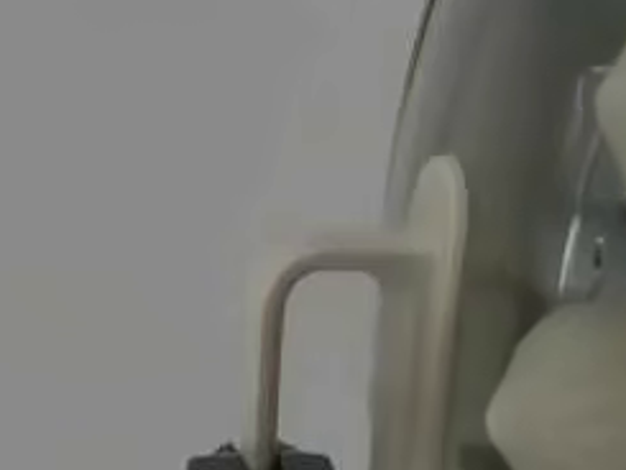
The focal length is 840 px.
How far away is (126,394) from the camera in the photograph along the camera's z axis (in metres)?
0.51

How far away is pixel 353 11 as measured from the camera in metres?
0.52

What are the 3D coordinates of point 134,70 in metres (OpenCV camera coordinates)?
(-0.108, -0.098, 0.497)

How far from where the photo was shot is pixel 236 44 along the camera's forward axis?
507 mm

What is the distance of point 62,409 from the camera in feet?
1.66

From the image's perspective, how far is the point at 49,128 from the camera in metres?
0.49

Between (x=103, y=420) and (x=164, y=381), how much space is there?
1.78 inches

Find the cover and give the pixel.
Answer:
(527, 62)

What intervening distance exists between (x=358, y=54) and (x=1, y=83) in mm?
216

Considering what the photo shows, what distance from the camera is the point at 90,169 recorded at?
49.7 cm

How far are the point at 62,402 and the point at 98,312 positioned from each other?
0.06 metres

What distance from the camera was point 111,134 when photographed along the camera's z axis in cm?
49.7

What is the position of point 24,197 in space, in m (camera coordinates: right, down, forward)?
(-0.174, -0.022, 0.491)

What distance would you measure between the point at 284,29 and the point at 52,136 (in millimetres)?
154

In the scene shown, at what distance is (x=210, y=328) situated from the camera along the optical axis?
1.692 feet
